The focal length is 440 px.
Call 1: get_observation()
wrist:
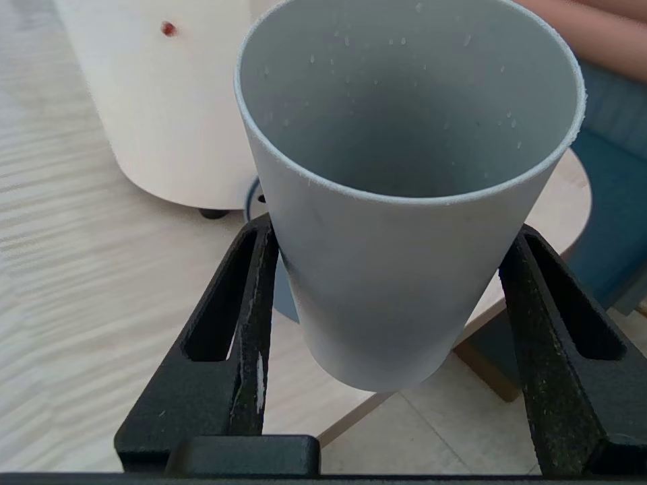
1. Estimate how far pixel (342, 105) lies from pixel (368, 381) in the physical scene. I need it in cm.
8.9 cm
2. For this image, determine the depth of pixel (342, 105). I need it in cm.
12.9 cm
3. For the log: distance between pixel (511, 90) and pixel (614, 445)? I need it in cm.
8.3 cm
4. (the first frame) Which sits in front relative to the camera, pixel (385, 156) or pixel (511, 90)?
Pixel (511, 90)
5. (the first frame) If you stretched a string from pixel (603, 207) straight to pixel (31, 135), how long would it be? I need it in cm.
95.9 cm
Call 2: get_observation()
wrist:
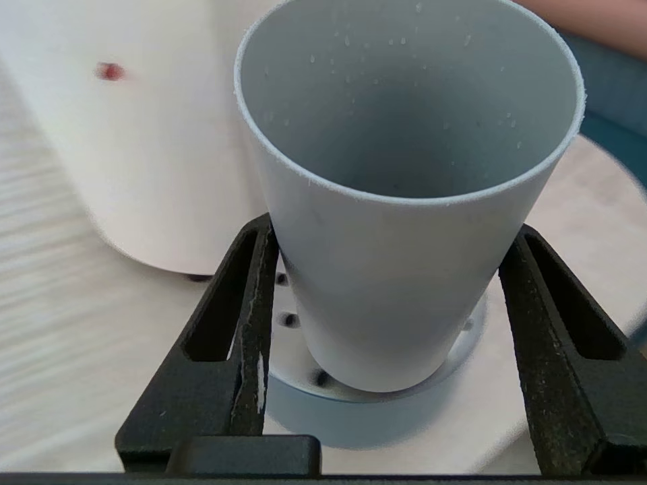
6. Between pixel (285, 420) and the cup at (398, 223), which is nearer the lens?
The cup at (398, 223)
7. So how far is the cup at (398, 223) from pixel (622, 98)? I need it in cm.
117.4 cm
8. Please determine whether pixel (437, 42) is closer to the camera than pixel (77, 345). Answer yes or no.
Yes
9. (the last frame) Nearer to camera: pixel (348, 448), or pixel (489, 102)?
Pixel (489, 102)
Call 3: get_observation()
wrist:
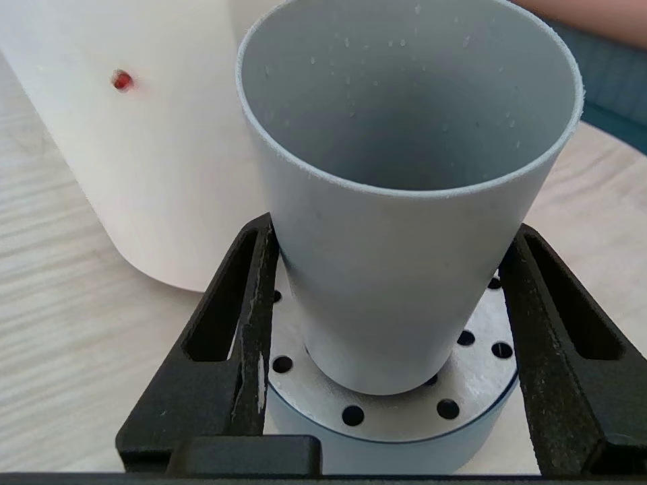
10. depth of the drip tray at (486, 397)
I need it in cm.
17.1 cm
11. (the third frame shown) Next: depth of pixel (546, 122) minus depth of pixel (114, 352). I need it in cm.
-16.3 cm
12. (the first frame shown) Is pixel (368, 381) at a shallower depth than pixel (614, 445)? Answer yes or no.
No
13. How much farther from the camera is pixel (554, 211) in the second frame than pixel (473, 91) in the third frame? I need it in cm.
21.8 cm
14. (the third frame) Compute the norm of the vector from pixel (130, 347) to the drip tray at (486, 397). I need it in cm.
20.0 cm
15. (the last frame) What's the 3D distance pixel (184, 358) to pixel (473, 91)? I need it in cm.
9.8 cm
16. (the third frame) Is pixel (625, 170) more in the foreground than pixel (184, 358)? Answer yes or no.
No
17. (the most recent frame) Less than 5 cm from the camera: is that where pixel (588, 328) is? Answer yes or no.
No
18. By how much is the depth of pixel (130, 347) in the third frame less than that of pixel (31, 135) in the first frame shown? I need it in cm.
18.1 cm
